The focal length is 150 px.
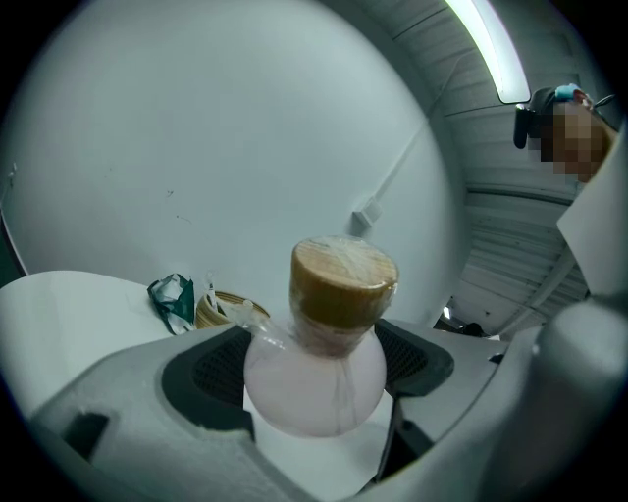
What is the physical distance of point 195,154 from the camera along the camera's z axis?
28.6 centimetres

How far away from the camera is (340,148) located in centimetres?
44.8

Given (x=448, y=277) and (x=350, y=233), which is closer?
(x=350, y=233)

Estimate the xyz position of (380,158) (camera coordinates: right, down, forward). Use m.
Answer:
(0.270, -0.380, 0.526)

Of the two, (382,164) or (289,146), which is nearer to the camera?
(289,146)

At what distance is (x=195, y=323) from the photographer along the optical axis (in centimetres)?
28.2

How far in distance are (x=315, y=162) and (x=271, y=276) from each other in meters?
0.389

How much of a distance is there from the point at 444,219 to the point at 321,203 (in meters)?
1.036

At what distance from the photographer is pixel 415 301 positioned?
954 mm

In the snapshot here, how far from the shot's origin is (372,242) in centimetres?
61.0

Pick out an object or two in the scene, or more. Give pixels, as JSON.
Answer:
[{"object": "small bottle", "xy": [317, 380]}]

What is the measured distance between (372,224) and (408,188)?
13.65 inches

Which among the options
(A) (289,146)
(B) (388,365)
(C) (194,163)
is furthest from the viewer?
(A) (289,146)

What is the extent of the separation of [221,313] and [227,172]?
375 millimetres

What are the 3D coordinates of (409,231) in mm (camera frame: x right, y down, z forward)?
(509, -98, 714)

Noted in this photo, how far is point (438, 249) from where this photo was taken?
0.935 metres

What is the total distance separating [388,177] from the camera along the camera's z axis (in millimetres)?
566

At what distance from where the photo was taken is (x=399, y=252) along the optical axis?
714mm
